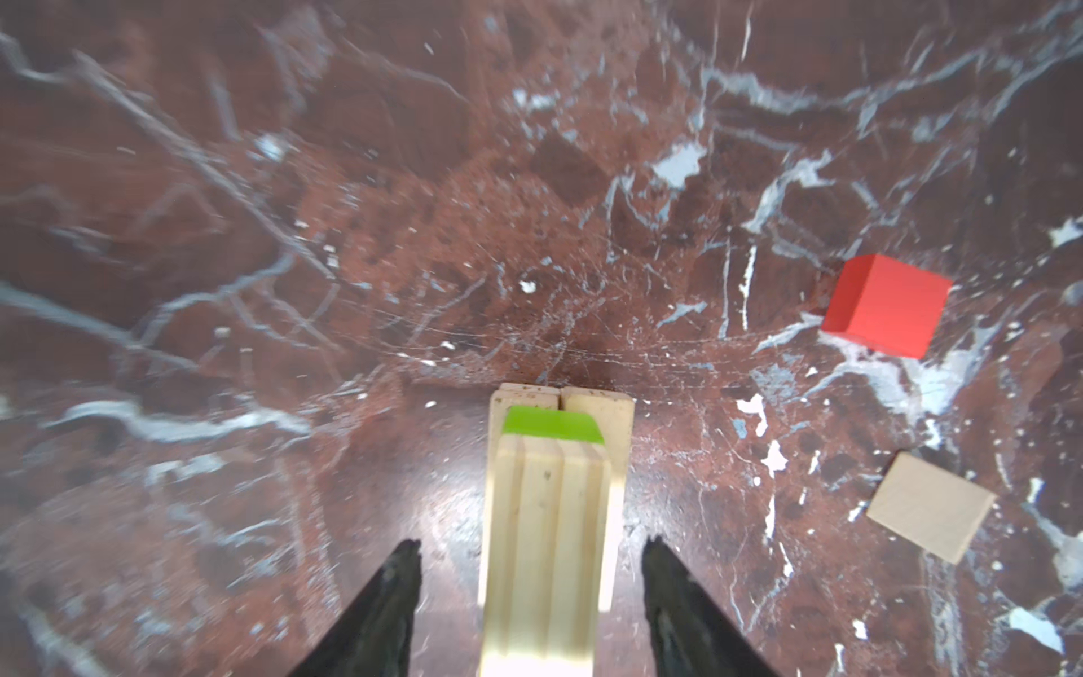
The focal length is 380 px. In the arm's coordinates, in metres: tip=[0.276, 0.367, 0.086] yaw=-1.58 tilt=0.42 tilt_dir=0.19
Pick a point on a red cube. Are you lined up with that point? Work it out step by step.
Red cube: at (889, 299)
Where the gripper would land: (523, 556)
Error right in the image ~ 0.133 m
Error up in the image ~ 0.062 m
Image right, in the arm's axes = (cos(yaw), sin(yaw)) = (cos(-1.58), sin(-1.58)) = (-0.009, -1.000)
Image up, in the arm's axes = (-sin(yaw), cos(yaw)) = (1.000, -0.009)
Move = error right * image right + error up * image up = 0.133 * (-0.009, -1.000) + 0.062 * (1.000, -0.009) = (0.061, -0.134) m
Goal = tip + move = (0.276, 0.367) + (0.061, -0.134) = (0.337, 0.233) m
Length of the move = sqrt(0.061**2 + (-0.134)**2) = 0.147 m
Lined up (within 0.02 m)? 0.147 >= 0.02, so no
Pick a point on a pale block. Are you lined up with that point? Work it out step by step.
Pale block: at (927, 504)
Where the gripper would land: (523, 556)
Error right in the image ~ 0.156 m
Error up in the image ~ -0.015 m (as if seen from straight overhead; perspective puts the point's pixel above the landing spot)
Image right, in the arm's axes = (cos(yaw), sin(yaw)) = (cos(-1.58), sin(-1.58)) = (-0.009, -1.000)
Image up, in the arm's axes = (-sin(yaw), cos(yaw)) = (1.000, -0.009)
Move = error right * image right + error up * image up = 0.156 * (-0.009, -1.000) + (-0.015) * (1.000, -0.009) = (-0.016, -0.156) m
Goal = tip + move = (0.276, 0.367) + (-0.016, -0.156) = (0.260, 0.211) m
Length of the move = sqrt((-0.016)**2 + (-0.156)**2) = 0.157 m
Lined up (within 0.02 m)? 0.157 >= 0.02, so no
